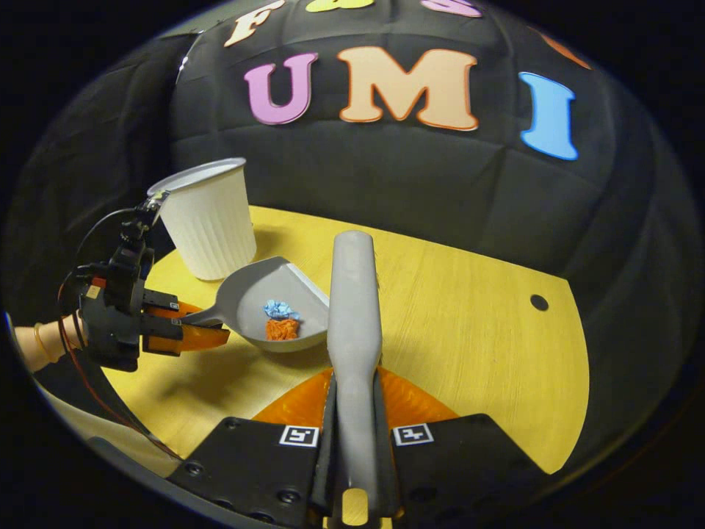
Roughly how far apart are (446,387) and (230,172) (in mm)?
543

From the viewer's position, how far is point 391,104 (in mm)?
435

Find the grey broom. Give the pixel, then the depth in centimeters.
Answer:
(353, 308), 13.9 centimeters

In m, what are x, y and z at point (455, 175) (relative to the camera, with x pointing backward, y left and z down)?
(-0.512, -0.259, -0.255)

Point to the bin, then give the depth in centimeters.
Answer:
(206, 217), 39.0 centimeters

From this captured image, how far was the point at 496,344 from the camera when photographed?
0.326 meters

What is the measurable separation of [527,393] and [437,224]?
524 millimetres

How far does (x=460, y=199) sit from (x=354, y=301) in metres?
0.541

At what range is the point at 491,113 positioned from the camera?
36.7cm

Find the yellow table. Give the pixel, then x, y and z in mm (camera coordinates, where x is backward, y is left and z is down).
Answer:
(471, 353), at (-318, -191, 161)

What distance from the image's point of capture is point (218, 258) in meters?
0.452

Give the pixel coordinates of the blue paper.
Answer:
(280,308)

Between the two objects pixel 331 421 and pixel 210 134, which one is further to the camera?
pixel 210 134

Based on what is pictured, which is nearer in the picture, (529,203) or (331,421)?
(331,421)

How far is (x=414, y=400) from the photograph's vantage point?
9.6 centimetres

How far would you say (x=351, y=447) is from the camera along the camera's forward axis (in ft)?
0.258

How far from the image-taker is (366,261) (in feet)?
0.544

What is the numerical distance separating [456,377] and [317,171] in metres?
0.654

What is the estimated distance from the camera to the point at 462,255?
1.779 feet

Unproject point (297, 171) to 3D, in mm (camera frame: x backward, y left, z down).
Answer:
(-647, 166, -320)
